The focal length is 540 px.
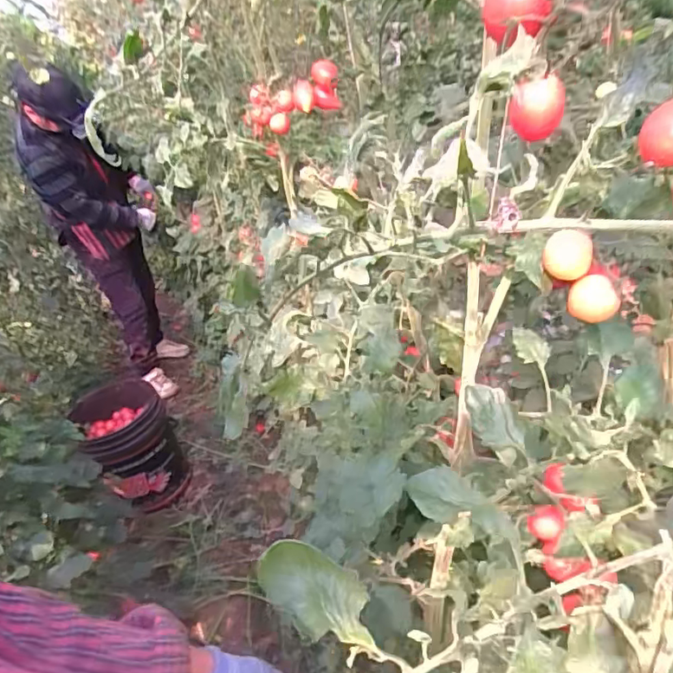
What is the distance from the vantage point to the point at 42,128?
194.2 centimetres

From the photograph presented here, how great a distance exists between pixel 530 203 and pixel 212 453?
1872 mm

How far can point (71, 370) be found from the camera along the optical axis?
201.2cm

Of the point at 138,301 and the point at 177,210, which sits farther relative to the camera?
the point at 138,301

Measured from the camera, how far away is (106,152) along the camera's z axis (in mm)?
2353

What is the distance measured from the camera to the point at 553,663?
185mm

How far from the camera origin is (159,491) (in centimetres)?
180.5

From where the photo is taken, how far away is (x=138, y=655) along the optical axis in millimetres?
431

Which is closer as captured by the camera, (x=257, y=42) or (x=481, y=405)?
(x=481, y=405)

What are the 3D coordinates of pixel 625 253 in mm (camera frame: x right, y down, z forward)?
(272, -77, 511)

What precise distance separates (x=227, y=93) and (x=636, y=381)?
1.103m

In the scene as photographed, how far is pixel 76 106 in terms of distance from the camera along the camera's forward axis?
179.3 centimetres

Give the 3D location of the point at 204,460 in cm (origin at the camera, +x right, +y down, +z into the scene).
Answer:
(-50.4, 47.7, 206.0)

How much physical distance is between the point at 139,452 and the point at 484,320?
152.6 cm

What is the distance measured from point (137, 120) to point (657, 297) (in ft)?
6.659

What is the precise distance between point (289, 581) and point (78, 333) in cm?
252.2

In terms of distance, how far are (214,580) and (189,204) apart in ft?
4.365

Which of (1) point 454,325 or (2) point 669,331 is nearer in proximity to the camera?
(1) point 454,325

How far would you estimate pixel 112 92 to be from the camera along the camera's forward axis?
2.120 metres

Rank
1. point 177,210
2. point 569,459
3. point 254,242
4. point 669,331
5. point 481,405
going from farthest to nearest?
point 177,210
point 254,242
point 669,331
point 481,405
point 569,459

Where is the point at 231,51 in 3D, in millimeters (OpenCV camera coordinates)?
(-209, -568, 1111)

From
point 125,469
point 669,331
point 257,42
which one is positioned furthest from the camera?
point 125,469

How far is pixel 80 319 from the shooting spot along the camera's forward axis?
2490 millimetres
